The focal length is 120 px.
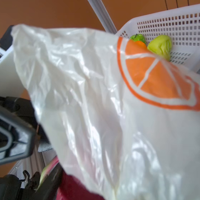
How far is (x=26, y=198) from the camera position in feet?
1.224

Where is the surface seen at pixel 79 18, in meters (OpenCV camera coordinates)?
(-0.101, -0.390, 0.623)

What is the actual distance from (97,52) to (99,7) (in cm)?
72.7

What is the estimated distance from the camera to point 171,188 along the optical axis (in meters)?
0.052

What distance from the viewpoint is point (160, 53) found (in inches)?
14.21

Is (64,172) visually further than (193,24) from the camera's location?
No

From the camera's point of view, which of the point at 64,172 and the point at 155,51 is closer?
the point at 64,172

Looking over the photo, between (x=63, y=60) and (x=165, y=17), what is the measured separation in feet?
1.387

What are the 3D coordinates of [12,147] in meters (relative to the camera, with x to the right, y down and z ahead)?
(-0.054, 0.027, 0.077)

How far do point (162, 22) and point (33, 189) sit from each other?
0.682 meters

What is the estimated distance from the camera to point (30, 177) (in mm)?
496

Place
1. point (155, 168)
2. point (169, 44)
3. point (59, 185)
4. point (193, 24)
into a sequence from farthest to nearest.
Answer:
point (169, 44) → point (193, 24) → point (59, 185) → point (155, 168)

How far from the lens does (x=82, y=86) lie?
6.3cm

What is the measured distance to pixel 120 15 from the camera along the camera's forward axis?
24.29 inches

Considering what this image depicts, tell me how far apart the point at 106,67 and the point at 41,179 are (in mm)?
119

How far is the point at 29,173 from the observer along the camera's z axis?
0.514 meters

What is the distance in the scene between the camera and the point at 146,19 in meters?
0.415
